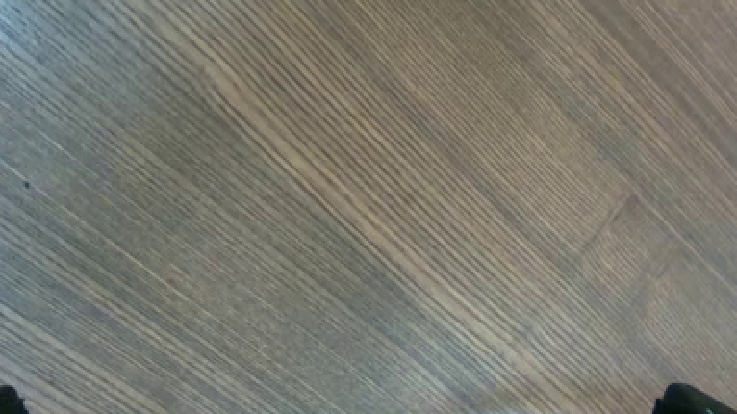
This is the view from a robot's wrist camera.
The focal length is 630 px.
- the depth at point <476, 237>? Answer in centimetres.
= 25.2
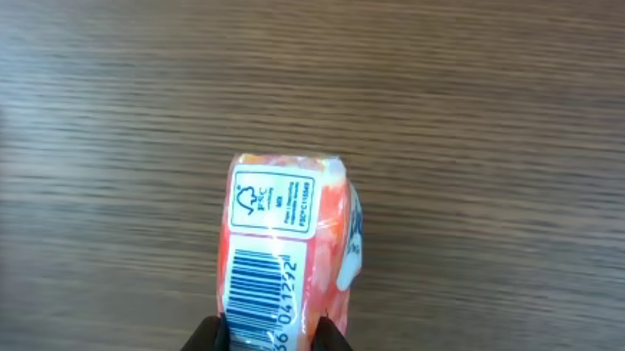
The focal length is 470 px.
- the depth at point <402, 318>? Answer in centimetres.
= 18.1
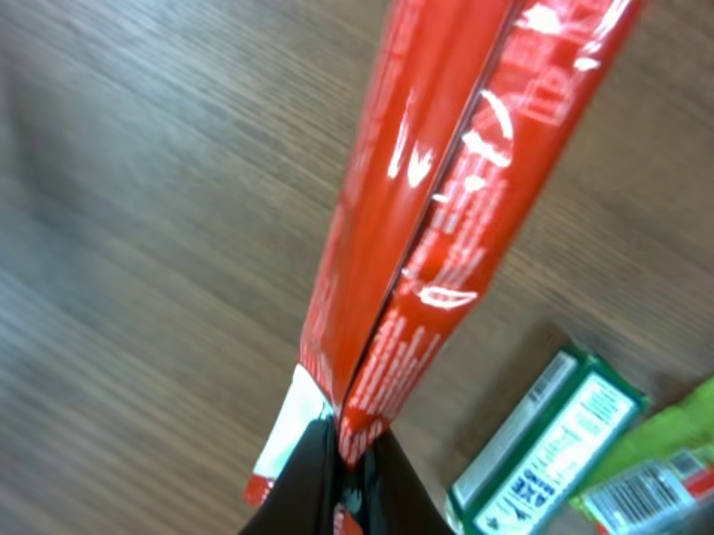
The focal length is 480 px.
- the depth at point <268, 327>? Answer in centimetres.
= 23.2
